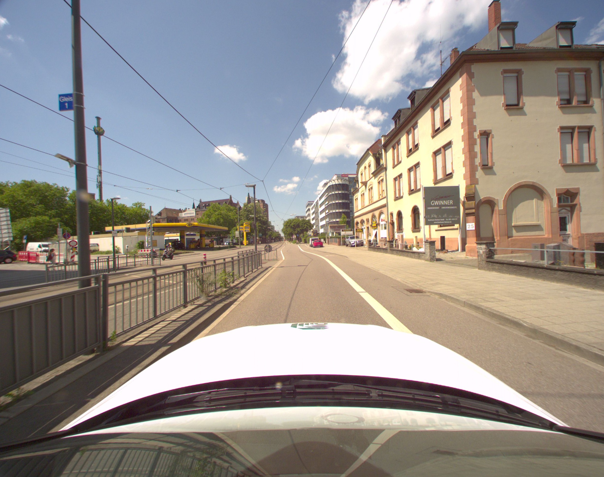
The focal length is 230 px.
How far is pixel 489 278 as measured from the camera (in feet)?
22.3

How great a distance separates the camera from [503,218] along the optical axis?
42.3 ft

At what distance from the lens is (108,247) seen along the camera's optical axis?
38.4m

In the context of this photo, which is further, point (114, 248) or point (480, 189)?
point (114, 248)

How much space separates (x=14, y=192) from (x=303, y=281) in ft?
290

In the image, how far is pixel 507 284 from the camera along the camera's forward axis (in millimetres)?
5995

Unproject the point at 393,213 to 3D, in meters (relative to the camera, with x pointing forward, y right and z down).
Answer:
(23.70, 9.17, -2.40)

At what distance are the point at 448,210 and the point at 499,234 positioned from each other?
3122mm

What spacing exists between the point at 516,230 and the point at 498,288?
1061 centimetres

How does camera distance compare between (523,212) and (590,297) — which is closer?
(590,297)

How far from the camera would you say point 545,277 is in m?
6.12

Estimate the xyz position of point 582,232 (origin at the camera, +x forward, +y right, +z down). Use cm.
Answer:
(1303, 1593, -27)

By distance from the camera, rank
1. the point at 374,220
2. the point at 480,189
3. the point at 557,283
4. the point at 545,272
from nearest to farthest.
the point at 557,283 < the point at 545,272 < the point at 480,189 < the point at 374,220

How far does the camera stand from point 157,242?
142ft

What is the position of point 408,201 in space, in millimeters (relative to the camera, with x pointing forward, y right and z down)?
(20336, 9203, -3164)

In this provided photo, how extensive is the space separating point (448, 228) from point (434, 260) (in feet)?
15.0

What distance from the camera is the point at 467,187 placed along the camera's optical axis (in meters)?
12.9

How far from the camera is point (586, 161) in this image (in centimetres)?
1322

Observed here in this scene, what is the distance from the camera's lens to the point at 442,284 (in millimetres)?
6791

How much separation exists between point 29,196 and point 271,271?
3462 inches

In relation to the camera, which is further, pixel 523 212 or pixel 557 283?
pixel 523 212

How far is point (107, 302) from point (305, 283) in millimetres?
5459

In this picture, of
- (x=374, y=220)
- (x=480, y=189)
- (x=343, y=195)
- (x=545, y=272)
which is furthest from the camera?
(x=343, y=195)
